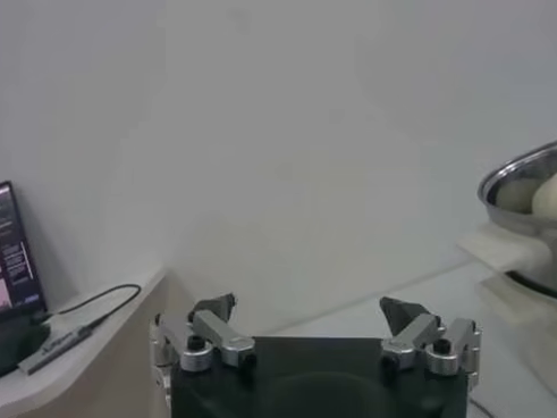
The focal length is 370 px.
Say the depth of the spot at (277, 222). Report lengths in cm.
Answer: 69.3 centimetres
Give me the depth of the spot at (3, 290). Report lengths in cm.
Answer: 70.0 centimetres
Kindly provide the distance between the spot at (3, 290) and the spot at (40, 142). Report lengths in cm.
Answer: 27.8 centimetres
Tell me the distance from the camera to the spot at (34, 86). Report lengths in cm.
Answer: 68.1 centimetres
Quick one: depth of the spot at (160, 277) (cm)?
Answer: 68.4 centimetres
